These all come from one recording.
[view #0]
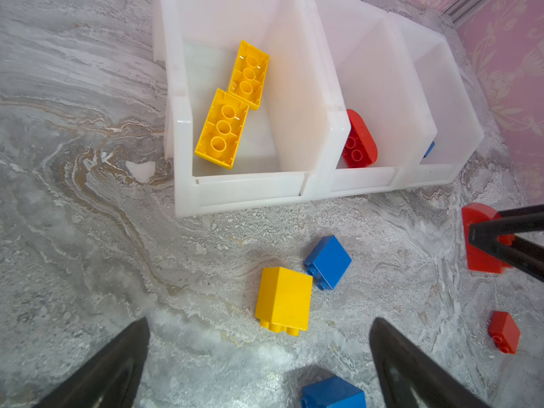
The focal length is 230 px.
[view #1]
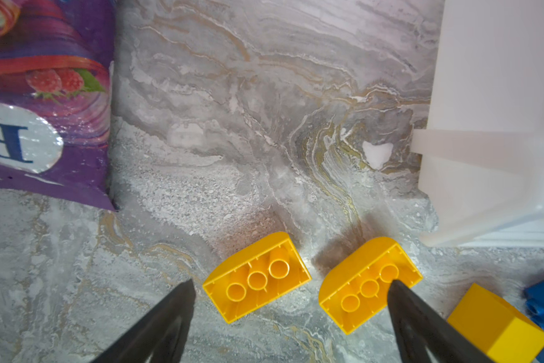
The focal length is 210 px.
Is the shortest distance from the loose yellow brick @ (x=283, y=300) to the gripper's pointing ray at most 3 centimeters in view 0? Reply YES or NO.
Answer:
NO
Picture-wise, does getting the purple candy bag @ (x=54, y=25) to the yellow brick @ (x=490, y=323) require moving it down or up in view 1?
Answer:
down
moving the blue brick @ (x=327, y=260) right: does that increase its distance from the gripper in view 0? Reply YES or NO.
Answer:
YES
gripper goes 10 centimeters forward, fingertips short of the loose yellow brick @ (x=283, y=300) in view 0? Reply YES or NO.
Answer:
NO
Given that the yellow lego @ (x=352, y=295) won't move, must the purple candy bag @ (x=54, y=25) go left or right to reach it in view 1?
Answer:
right
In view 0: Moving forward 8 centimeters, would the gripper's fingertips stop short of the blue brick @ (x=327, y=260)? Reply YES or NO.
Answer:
YES
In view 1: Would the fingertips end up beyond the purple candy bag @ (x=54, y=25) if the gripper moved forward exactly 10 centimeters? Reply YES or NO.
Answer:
YES
